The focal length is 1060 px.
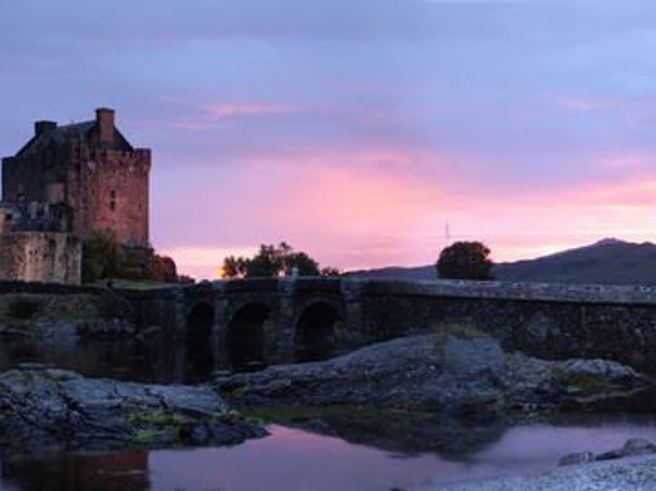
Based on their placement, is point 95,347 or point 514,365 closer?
point 514,365

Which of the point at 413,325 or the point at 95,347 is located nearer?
the point at 413,325

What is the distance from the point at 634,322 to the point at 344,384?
11605 mm

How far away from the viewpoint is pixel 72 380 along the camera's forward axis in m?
26.4

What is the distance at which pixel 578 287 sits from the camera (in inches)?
1493

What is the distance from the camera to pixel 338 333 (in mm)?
56963

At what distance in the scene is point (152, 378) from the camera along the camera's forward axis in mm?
37944

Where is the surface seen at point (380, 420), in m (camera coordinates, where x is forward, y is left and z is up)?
(26.10, -1.31, -4.31)

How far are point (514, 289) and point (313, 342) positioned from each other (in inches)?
654

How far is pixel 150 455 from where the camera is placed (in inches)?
851

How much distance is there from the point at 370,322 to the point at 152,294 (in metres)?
20.3

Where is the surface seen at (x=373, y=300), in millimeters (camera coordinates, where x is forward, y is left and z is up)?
(46506, -2015, -2400)

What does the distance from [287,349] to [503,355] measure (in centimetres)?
1822

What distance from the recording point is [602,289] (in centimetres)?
3650

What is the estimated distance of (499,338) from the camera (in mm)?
39373

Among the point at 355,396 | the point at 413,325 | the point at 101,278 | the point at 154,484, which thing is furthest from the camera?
the point at 101,278

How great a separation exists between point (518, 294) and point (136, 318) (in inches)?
1222

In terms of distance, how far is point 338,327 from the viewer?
59.4 meters

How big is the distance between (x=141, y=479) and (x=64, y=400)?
19.8ft

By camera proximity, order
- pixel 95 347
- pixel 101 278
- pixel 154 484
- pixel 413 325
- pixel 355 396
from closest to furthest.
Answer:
pixel 154 484
pixel 355 396
pixel 413 325
pixel 95 347
pixel 101 278

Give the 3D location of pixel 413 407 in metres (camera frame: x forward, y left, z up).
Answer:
(27.58, -2.24, -4.24)

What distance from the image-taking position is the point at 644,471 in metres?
14.7

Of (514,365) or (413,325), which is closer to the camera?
(514,365)
